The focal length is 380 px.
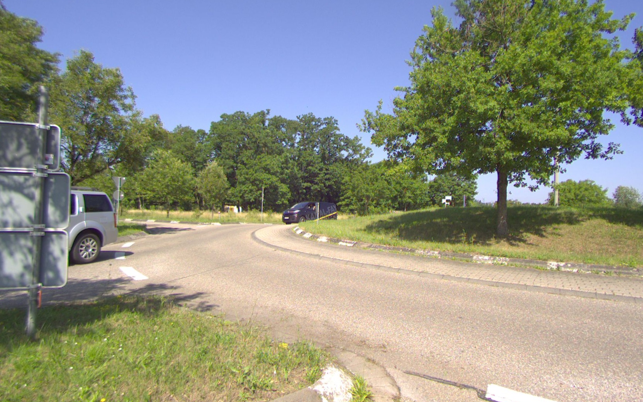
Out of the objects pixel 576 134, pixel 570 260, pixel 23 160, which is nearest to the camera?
pixel 23 160

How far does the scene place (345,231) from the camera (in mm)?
14120

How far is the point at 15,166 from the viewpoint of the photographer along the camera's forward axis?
330cm

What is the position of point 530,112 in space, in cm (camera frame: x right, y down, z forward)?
(568, -233, 1060)

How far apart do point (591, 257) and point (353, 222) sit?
1042 centimetres

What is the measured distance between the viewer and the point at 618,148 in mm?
11161

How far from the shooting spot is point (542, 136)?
10.2m

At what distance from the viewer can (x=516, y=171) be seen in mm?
10931

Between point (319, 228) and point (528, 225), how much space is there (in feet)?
23.9

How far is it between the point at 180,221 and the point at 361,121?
16.9m

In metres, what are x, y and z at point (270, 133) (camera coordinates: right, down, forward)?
(-9.59, -12.04, 70.14)

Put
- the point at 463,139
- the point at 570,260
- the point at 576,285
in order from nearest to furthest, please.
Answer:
the point at 576,285 < the point at 570,260 < the point at 463,139

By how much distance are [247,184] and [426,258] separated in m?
51.0

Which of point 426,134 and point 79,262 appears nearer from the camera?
point 79,262

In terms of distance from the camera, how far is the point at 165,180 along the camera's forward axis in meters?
40.2

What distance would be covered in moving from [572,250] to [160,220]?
81.5ft

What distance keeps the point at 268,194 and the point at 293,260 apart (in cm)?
5273

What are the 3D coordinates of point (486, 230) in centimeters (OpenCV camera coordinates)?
(535, 93, 1260)

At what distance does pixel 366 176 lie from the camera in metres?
46.7

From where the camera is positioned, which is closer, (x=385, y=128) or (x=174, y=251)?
(x=174, y=251)

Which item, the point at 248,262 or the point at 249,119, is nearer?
the point at 248,262

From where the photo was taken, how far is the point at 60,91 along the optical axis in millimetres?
14840

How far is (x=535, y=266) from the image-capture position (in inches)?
329
